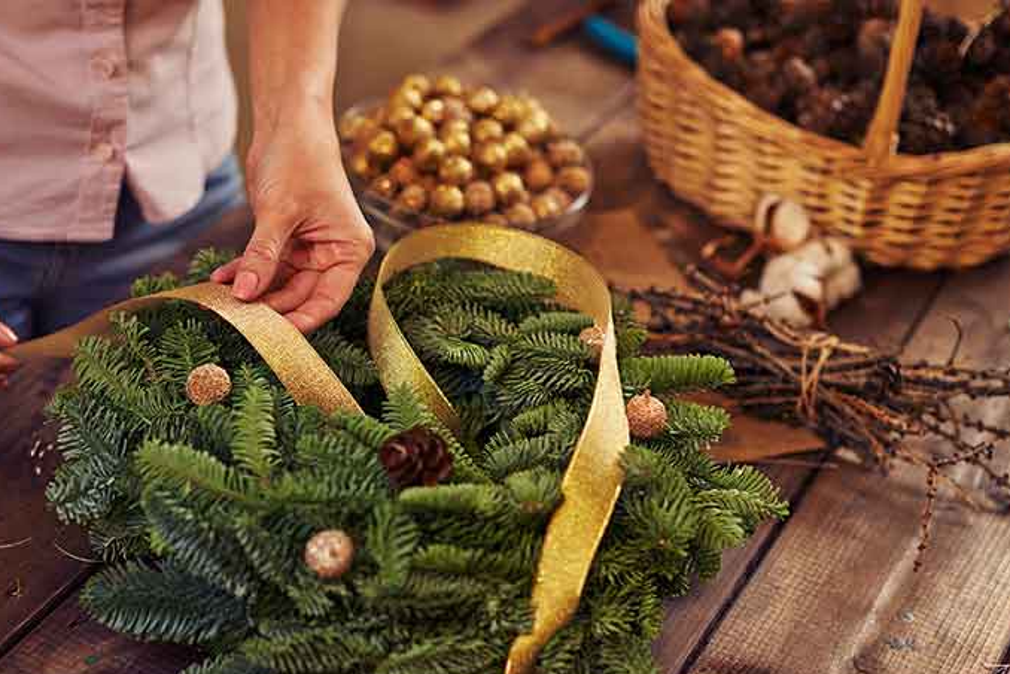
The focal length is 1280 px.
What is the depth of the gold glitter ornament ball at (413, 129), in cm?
128.3
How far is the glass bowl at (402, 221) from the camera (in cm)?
127.1
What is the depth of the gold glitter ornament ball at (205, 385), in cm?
88.7
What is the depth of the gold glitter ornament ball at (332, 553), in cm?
77.2
